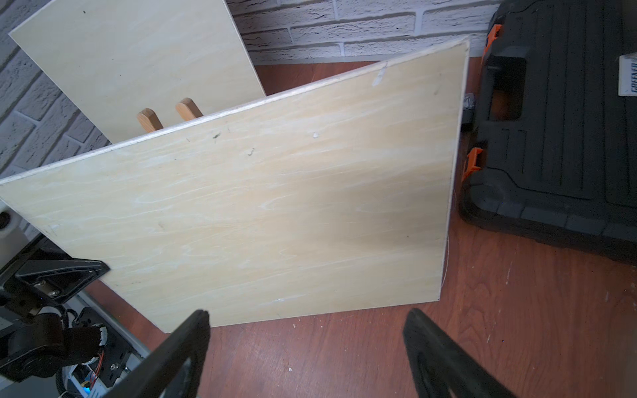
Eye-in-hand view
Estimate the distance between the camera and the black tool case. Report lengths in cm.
27.1 centimeters.

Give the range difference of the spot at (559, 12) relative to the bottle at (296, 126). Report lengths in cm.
Bottle not visible.

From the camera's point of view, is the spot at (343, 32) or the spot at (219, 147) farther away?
The spot at (343, 32).

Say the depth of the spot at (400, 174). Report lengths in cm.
19.2 centimeters.

